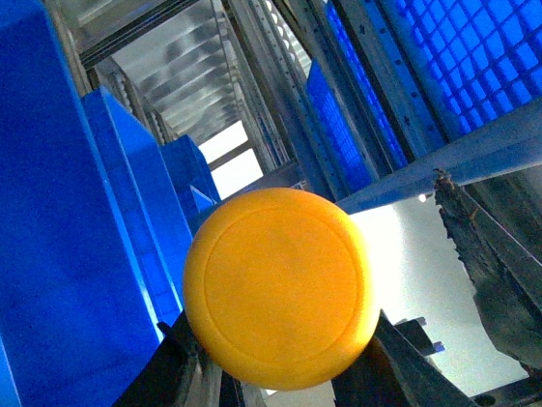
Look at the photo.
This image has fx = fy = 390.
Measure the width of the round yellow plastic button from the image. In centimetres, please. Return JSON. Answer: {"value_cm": 3.4}
